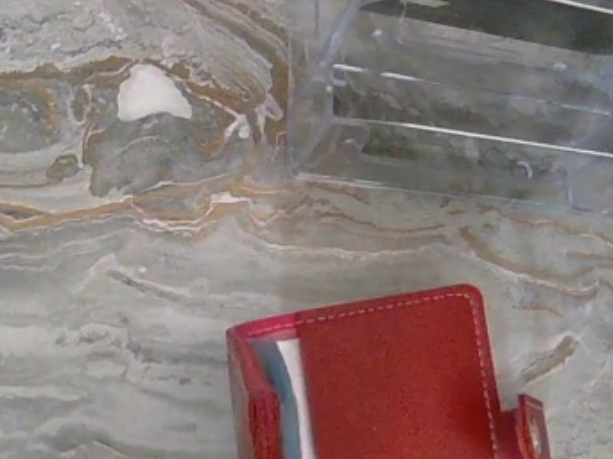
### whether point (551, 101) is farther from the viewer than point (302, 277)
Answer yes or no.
Yes.

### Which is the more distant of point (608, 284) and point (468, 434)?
point (608, 284)

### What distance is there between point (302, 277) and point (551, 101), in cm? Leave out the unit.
11.5

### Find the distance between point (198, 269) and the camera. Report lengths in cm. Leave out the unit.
19.6

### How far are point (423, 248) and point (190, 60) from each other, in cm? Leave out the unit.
9.2

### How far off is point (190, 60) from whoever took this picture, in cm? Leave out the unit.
21.1

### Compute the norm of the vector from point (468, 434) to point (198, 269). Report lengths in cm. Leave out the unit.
8.7

